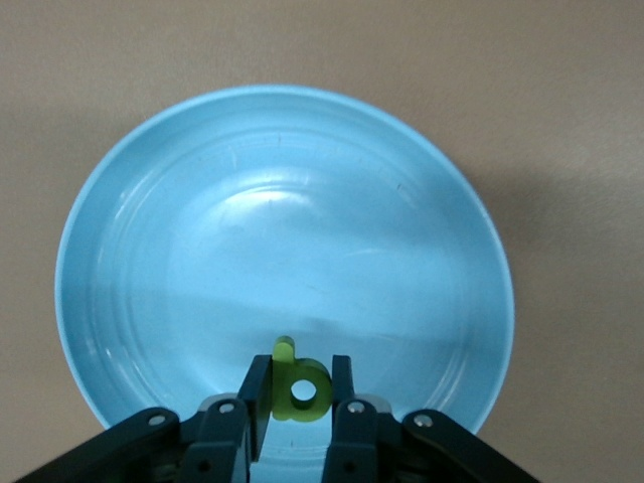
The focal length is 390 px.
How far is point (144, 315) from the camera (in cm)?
19.2
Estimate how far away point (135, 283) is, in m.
0.188
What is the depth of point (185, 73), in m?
0.173
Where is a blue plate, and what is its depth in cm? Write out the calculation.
Location: (260, 213)
Edges: (59, 254), (505, 260)
Span in the image = √((505 − 59)² + (260 − 254)²) = 446 px
Actual span ≈ 18.6 cm
Distance from the camera = focal length × actual span ÷ span in the image = 390 × 18.6 ÷ 446 = 16.3 cm
